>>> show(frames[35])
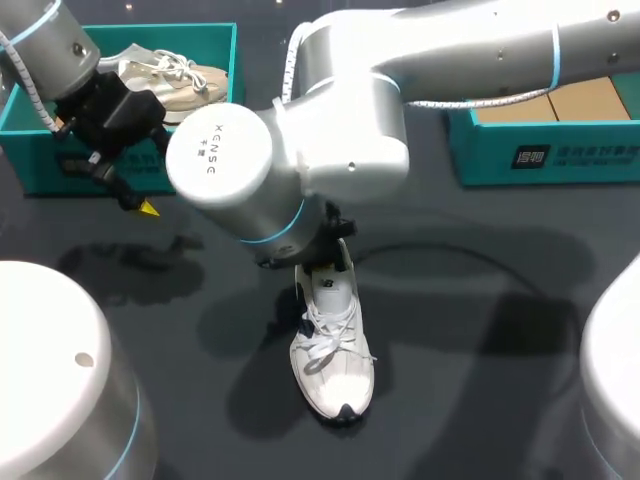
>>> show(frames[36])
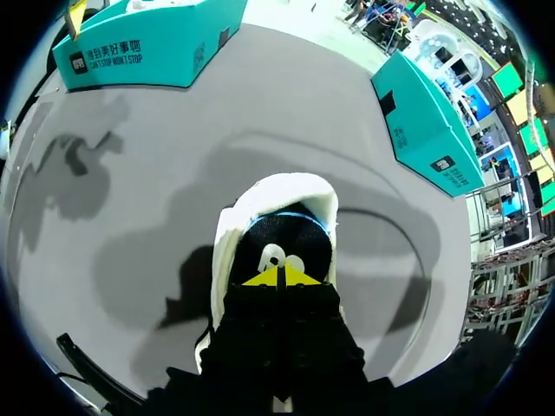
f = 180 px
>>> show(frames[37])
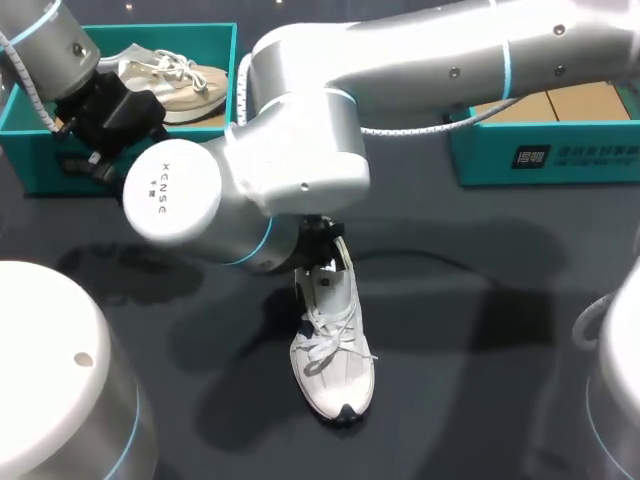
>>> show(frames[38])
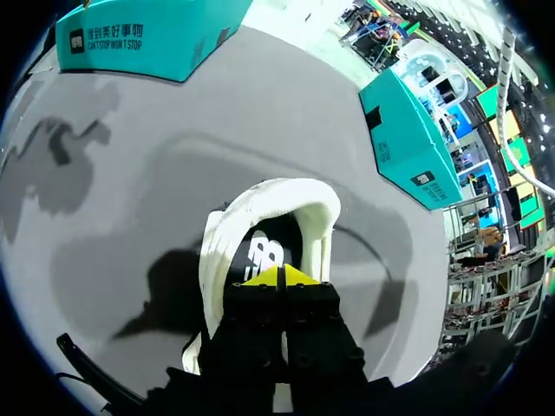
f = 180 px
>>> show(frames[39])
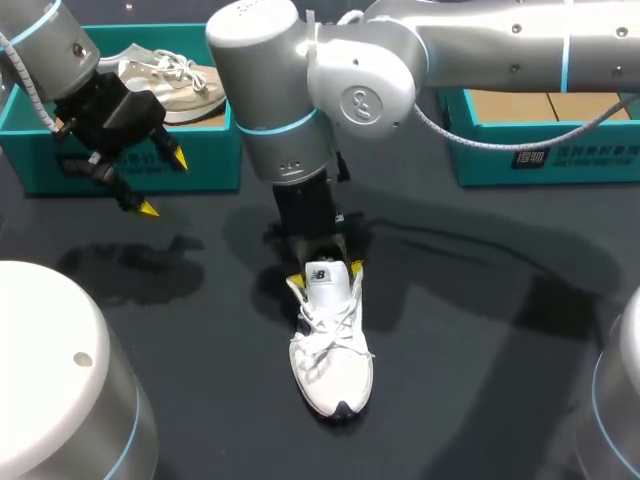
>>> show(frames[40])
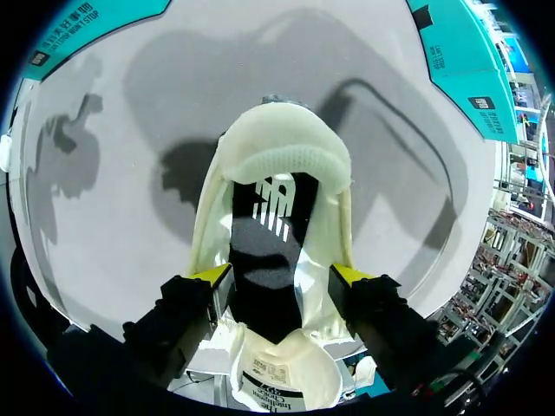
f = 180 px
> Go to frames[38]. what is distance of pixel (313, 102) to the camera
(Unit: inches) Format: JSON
{"result_in": 12.7}
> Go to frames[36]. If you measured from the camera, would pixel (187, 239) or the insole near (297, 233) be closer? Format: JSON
{"result": "insole near (297, 233)"}
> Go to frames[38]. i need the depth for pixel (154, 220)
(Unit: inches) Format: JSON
{"result_in": 5.9}
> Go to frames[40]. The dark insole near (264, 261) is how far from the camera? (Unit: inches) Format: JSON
{"result_in": 5.6}
